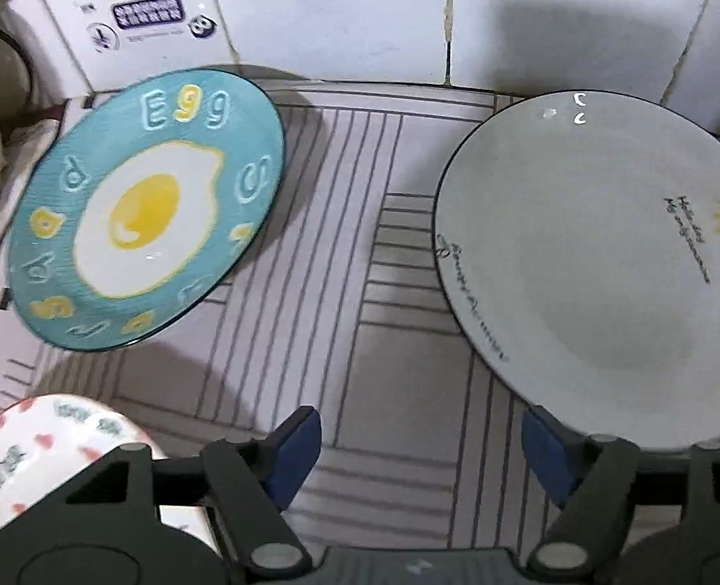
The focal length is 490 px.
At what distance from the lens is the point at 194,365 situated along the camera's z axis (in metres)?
0.23

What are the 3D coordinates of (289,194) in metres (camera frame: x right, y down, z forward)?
(-0.040, -0.054, 0.266)

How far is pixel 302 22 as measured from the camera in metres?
0.27

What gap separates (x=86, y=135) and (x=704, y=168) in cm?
39.8

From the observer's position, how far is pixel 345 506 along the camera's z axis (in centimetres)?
19.2

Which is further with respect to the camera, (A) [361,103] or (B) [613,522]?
(A) [361,103]

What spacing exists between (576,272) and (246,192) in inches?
7.04

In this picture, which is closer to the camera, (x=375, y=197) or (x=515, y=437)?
(x=515, y=437)

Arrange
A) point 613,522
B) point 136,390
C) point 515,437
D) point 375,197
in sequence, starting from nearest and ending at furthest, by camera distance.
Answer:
point 613,522 → point 515,437 → point 136,390 → point 375,197

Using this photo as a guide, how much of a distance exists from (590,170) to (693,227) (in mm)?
68

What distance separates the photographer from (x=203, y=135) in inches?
11.55

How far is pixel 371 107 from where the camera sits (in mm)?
291

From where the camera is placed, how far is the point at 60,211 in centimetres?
28.3

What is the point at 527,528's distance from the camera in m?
0.18

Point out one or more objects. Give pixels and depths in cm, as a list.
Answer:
- blue egg plate (151, 207): 27.6 cm
- striped table (346, 317): 23.0 cm
- strawberry-patterned bowl (14, 474): 20.9 cm

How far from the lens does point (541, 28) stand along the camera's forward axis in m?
0.24

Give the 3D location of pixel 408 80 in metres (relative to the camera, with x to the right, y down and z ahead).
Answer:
(0.030, -0.142, 0.303)

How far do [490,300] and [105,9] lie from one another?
0.32m
